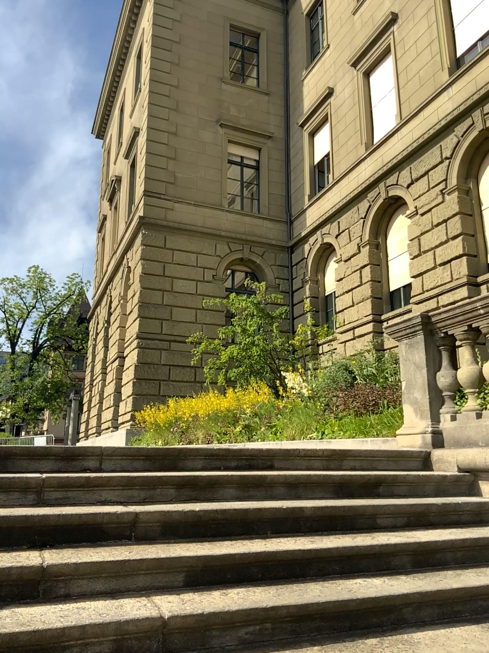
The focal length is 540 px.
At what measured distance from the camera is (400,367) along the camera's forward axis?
4711 millimetres

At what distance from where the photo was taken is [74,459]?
10.0ft

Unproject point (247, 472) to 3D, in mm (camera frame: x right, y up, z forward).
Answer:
(21, -907, 3232)

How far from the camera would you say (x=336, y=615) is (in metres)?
2.20

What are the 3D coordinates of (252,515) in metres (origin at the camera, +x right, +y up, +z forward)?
(0.04, -1.01, 2.80)

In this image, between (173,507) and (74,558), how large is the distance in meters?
0.57

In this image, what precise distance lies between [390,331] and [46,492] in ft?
10.5

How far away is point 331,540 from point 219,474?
0.74 meters

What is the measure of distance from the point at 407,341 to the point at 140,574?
3.14m

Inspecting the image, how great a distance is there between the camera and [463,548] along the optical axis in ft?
9.28

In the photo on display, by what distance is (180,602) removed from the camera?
2.06 m

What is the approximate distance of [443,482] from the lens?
11.8ft

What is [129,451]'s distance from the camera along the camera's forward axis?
3227 mm

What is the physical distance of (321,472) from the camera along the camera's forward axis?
342 centimetres

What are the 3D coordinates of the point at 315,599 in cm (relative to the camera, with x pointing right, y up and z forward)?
(29, -112, 217)

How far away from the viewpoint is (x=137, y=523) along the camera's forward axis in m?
2.55
